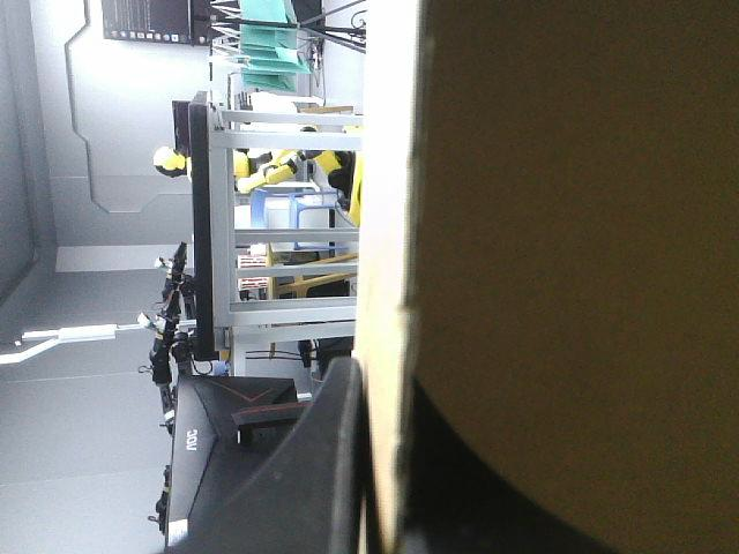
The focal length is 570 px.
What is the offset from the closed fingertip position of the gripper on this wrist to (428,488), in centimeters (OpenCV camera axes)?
(0.6, -0.2, -4.9)

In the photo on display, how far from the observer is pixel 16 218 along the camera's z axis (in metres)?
5.07

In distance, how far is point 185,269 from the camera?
246.0 centimetres

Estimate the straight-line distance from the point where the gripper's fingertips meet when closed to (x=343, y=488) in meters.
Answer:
0.05

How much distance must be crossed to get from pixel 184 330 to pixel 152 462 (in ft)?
6.15

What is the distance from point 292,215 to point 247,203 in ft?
0.99

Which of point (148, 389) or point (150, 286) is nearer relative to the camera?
point (148, 389)

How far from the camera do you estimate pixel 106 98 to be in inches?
193.74

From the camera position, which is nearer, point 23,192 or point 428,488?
point 428,488

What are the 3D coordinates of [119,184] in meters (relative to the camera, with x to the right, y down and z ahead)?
(-2.245, -0.591, 5.265)

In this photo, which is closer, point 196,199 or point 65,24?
point 196,199

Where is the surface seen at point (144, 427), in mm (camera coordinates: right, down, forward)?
(-1400, 1145, 3670)

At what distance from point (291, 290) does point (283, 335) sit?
1129 millimetres

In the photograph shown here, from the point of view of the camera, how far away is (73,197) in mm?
5326

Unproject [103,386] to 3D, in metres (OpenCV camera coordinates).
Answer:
(-1.825, 0.964, 4.026)

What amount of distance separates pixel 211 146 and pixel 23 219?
4.45 m

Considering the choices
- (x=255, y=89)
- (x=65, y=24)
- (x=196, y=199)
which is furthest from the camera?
(x=65, y=24)

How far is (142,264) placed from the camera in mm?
5655

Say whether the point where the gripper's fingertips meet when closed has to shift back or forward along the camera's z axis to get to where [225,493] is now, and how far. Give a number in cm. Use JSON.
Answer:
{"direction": "forward", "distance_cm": 131.9}

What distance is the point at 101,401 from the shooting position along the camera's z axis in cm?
388.7

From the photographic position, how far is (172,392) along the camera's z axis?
1.99m

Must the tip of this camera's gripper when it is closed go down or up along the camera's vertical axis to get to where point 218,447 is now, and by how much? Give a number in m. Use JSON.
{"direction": "down", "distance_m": 0.514}

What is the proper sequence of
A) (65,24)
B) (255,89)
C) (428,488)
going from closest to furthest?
(428,488)
(255,89)
(65,24)

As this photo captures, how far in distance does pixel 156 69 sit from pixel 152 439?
9.850 feet

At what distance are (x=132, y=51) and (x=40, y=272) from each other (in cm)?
228.7

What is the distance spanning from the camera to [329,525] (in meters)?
0.06

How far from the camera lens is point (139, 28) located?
464.9cm
